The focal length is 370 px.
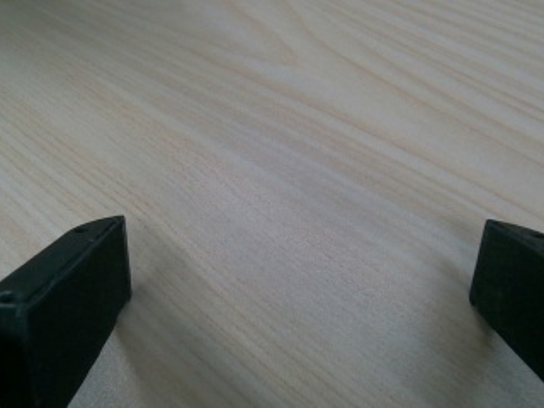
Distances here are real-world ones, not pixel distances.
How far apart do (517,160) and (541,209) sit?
0.058 feet

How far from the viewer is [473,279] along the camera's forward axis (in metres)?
0.10

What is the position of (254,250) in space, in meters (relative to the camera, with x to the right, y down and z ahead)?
(-0.005, 0.013, 0.104)

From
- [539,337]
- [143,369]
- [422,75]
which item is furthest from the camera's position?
[422,75]

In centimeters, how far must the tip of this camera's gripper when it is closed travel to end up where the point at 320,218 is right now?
0.9

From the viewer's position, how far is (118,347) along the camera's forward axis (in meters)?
0.09

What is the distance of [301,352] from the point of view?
9.2cm

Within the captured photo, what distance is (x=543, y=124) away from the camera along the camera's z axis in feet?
0.42

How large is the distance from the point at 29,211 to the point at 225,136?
0.06 meters

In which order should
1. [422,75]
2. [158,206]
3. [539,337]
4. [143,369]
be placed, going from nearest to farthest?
[539,337]
[143,369]
[158,206]
[422,75]

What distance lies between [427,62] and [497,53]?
1.11 inches

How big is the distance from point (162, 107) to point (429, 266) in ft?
0.32

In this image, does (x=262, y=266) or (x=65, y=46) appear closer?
(x=262, y=266)

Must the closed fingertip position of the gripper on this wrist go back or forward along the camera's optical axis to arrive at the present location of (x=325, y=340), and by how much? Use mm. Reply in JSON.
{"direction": "back", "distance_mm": 19}

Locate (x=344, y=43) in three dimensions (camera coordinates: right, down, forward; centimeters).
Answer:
(2.8, -6.2, 14.3)

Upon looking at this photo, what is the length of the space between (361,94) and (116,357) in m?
0.11

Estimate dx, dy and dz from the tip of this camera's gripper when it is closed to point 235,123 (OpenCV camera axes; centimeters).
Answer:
(-1.8, -3.4, 1.2)

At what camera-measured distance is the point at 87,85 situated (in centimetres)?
13.1

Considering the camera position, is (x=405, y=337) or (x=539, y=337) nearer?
(x=539, y=337)

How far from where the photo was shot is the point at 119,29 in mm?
145

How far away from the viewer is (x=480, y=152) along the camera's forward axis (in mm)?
121

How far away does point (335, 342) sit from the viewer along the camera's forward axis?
0.306 feet

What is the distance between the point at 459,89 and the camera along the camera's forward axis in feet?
0.44

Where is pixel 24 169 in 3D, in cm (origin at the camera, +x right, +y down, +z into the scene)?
(-7.9, -1.1, 11.5)

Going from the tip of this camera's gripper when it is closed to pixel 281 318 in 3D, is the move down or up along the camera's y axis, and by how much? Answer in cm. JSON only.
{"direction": "down", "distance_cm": 2.3}

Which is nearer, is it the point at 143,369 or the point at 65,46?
the point at 143,369

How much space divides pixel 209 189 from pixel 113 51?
73 millimetres
